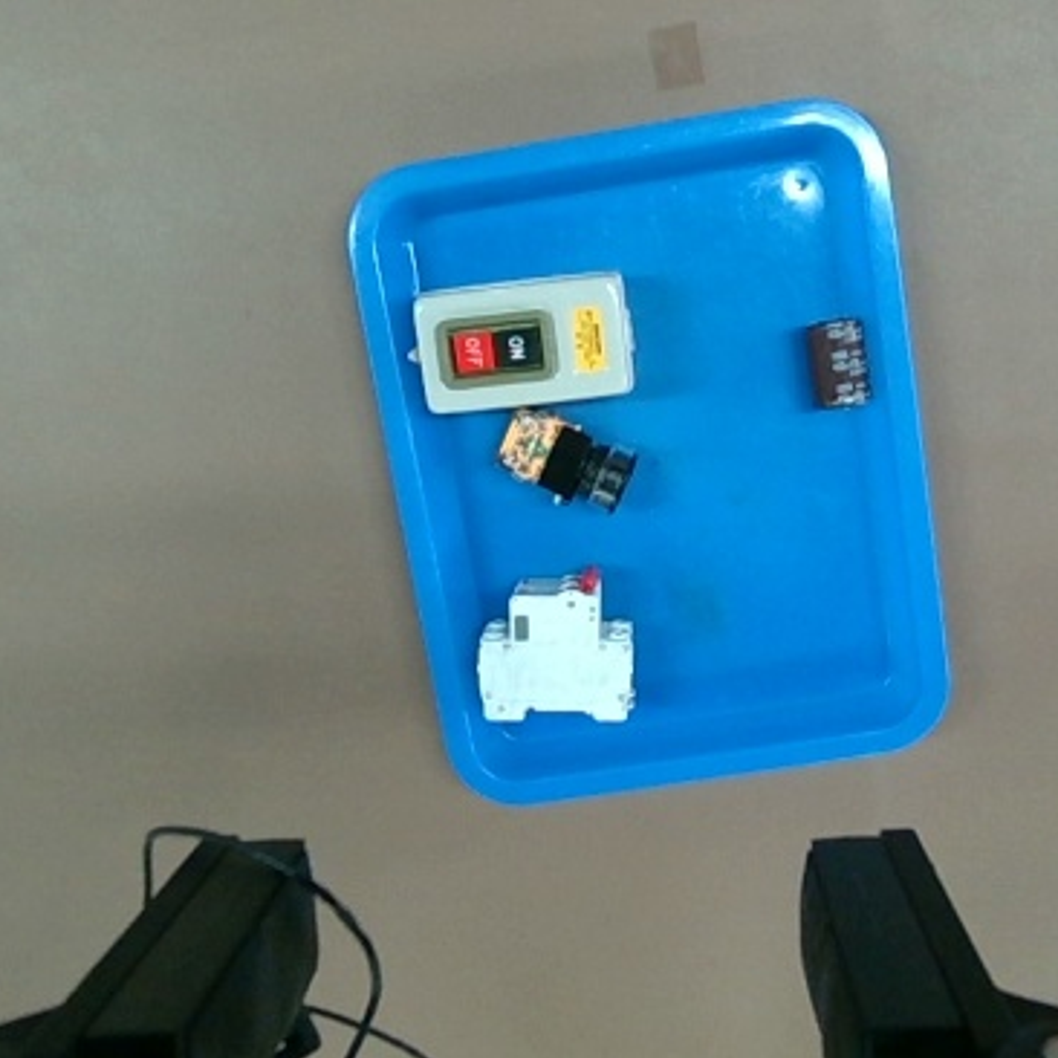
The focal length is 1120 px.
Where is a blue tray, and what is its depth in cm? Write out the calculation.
Position in the image: (767, 553)
Edge pixels: (607, 133), (703, 776)
Size in pixels = √((703 - 607)² + (776 - 133)²) = 650 px
Physical size ≈ 33.0 cm
Depth = focal length × physical size / size in pixels = 1120 × 33.0 / 650 = 56.9 cm
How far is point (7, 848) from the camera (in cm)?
63.1
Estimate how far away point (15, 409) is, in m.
0.586
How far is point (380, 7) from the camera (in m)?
0.548
